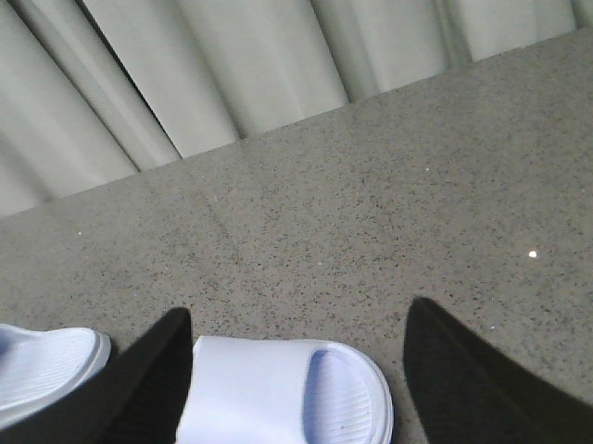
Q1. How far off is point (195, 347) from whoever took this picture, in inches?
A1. 12.2 inches

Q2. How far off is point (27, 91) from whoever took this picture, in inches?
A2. 24.9 inches

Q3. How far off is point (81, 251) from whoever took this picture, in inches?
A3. 23.0 inches

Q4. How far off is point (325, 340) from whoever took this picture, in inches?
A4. 12.4 inches

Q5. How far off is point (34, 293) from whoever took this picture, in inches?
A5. 21.5 inches

